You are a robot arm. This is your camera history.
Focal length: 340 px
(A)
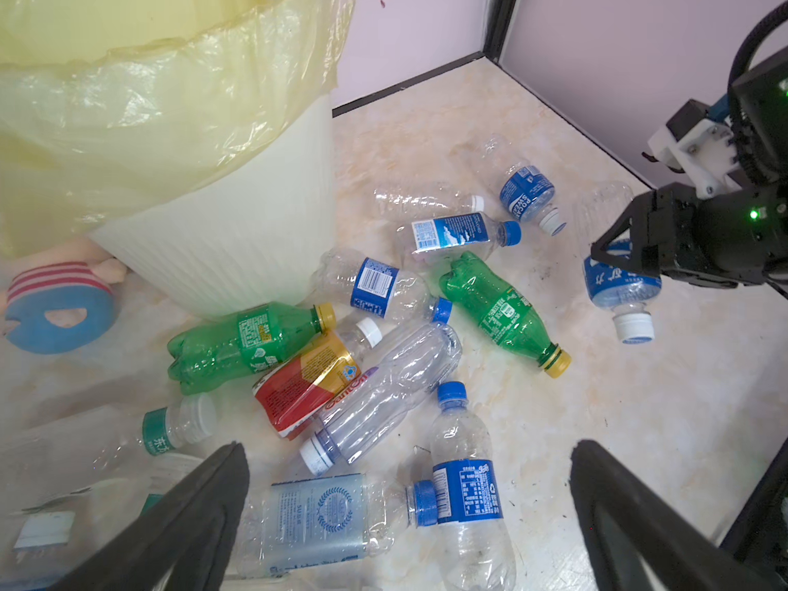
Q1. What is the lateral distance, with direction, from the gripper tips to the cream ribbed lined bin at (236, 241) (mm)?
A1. 132 millimeters to the left

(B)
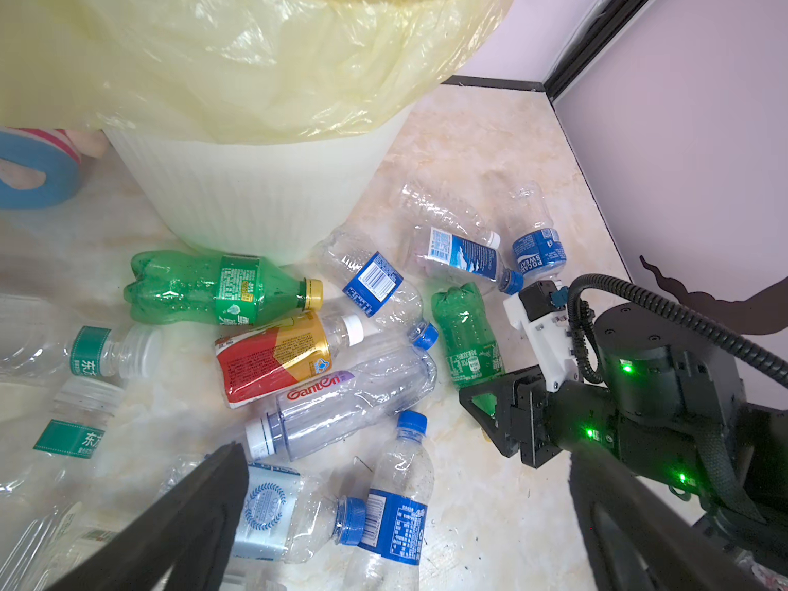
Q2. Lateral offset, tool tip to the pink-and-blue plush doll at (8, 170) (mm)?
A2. 304 millimeters to the left

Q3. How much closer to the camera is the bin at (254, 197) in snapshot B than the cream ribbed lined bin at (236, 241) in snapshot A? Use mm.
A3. 40 millimeters

